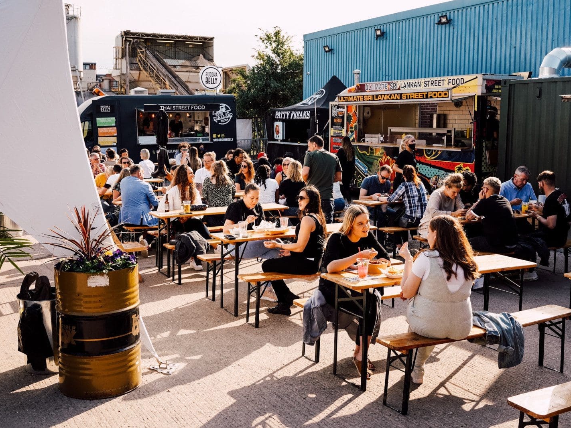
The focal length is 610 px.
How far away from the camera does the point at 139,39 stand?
33813 millimetres

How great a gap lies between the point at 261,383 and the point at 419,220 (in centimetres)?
493

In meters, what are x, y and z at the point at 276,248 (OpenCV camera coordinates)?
(-0.11, 0.40, 7.13)

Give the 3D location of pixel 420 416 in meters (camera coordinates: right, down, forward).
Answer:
(0.99, 1.49, 4.48)

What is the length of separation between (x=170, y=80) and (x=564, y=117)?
2530cm

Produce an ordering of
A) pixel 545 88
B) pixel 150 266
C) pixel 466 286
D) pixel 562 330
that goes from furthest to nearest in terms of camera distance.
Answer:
pixel 545 88
pixel 150 266
pixel 562 330
pixel 466 286

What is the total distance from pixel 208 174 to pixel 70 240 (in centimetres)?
640

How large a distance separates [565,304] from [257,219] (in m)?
3.87

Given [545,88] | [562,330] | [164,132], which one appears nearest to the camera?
[562,330]

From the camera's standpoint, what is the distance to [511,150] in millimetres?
11763

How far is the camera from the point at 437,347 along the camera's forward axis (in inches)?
230

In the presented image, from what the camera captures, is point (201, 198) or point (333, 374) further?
point (201, 198)

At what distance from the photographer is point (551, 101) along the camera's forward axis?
10.9 meters

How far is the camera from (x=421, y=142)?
1455cm

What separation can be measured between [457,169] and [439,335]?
9.08 metres

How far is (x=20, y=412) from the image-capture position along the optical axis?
4497 millimetres

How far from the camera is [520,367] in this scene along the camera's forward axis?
212 inches

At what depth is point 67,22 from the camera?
37.8 metres

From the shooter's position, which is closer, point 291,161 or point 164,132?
point 291,161

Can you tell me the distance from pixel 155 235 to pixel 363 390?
5.34m

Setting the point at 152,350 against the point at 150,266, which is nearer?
the point at 152,350

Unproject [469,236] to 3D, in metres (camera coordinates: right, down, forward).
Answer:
(2.61, 0.31, 8.62)

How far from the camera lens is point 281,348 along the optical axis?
584cm
